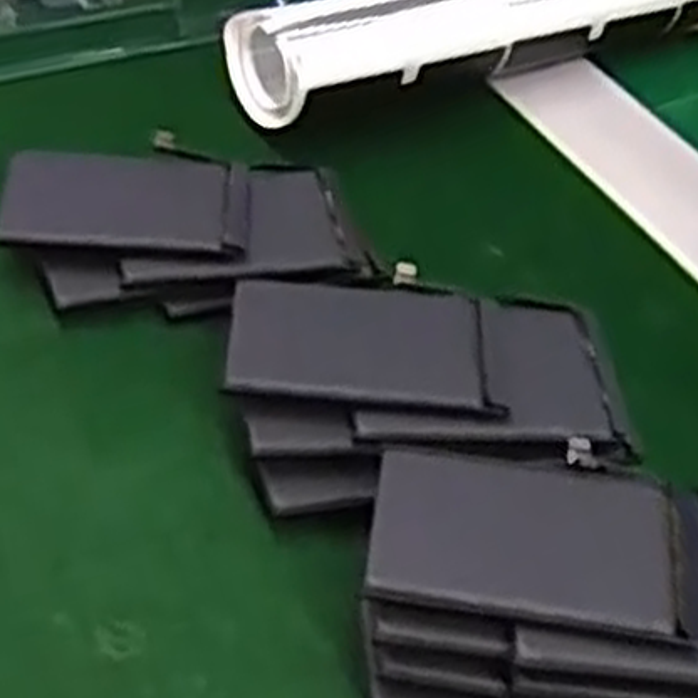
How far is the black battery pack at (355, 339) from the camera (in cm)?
28.5
